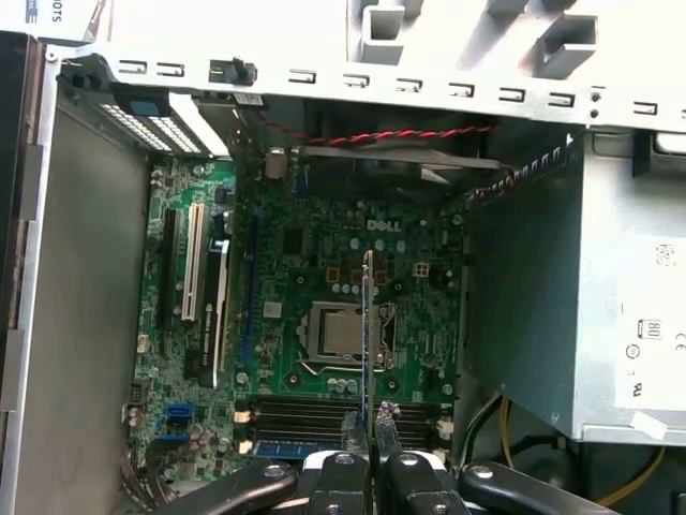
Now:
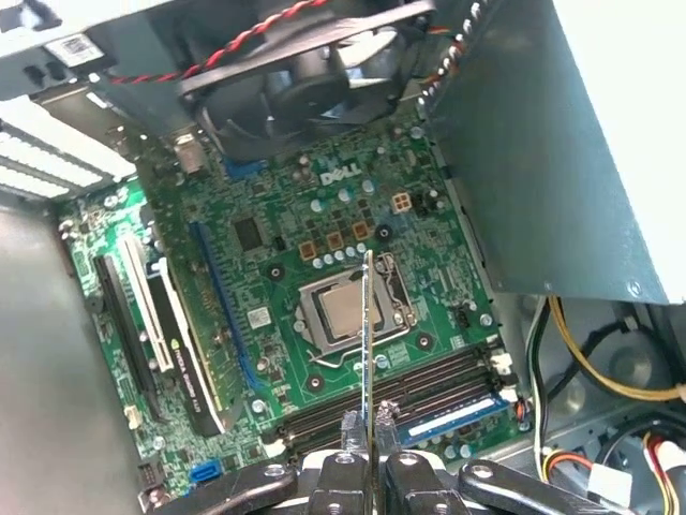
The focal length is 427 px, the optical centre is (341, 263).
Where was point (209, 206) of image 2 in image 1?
[271, 207]
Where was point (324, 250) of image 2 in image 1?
[345, 280]
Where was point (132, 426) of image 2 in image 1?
[139, 350]
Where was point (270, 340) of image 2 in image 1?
[273, 331]
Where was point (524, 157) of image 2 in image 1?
[525, 285]
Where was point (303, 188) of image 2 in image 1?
[350, 224]
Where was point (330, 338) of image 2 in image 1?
[320, 350]
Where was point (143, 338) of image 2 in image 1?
[178, 287]
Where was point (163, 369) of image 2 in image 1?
[183, 318]
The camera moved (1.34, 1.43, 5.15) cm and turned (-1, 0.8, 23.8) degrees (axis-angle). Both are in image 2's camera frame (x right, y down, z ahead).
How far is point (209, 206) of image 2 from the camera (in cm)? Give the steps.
In image 1: (271, 207)
Lens distortion: small
Without the rotation = (271, 207) rotated by (1, -0.8, -23.8) degrees = (247, 234)
Disparity in x = 247 - 209 = 38 px
Pixels from centre = 247 - 341 = -94 px
Depth = (focal length * move right - pixels from centre * move ahead) / disparity = (427 * 1.34 - (-94) * 5.15) / 38 = (572.18 - (-484.1)) / 38 = 1056.28 / 38 = 27.8 cm
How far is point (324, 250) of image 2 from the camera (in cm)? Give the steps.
In image 1: (345, 280)
Lens distortion: small
Without the rotation = (345, 280) rotated by (1, -0.8, -23.8) degrees = (344, 271)
Disparity in y = 271 - 250 = 21 px
Pixels from centre = 271 - 263 = 8 px
Depth = (focal length * move down - pixels from centre * move ahead) / disparity = (427 * 1.43 - 8 * 5.15) / 21 = (610.61 - 41.2) / 21 = 569.41 / 21 = 27.1 cm
